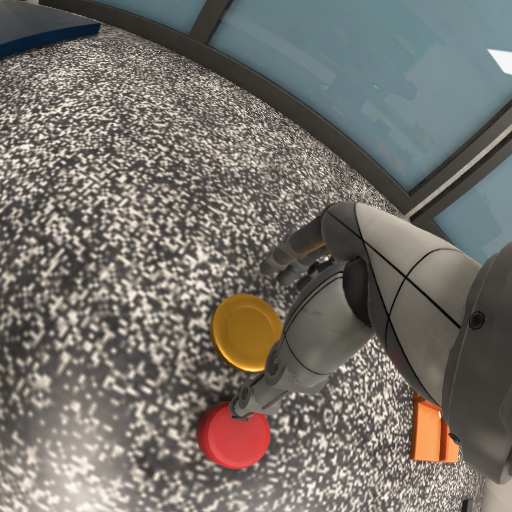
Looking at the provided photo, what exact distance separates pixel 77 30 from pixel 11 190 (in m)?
0.46

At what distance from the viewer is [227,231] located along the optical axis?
0.895 ft

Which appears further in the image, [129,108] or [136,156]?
[129,108]

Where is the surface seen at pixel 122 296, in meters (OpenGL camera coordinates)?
(-0.101, -0.031, -0.182)

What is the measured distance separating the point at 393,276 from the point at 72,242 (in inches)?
8.60

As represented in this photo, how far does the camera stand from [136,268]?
20.0cm

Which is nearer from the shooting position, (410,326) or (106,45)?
(410,326)

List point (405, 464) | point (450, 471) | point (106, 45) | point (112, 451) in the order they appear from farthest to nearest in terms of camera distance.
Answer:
point (106, 45), point (450, 471), point (405, 464), point (112, 451)

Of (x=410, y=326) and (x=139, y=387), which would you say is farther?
(x=139, y=387)

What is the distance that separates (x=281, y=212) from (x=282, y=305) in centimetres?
13.2

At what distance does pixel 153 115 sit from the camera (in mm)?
315

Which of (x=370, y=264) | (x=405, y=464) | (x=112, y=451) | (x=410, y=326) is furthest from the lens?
(x=405, y=464)

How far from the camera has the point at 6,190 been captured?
15.9 cm

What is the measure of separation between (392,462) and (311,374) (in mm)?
269

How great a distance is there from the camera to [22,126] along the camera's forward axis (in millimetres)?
193

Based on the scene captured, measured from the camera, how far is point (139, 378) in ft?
0.52

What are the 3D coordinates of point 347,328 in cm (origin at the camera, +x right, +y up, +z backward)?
(3.0, -2.4, -8.1)

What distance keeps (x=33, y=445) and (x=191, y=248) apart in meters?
0.21

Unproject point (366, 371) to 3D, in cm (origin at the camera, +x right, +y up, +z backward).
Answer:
(12.8, -13.4, -27.0)

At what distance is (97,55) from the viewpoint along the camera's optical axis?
1.100 ft

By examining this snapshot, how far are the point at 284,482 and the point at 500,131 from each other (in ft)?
2.47

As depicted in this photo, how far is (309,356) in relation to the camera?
3.58 inches

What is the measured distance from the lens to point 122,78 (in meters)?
0.33
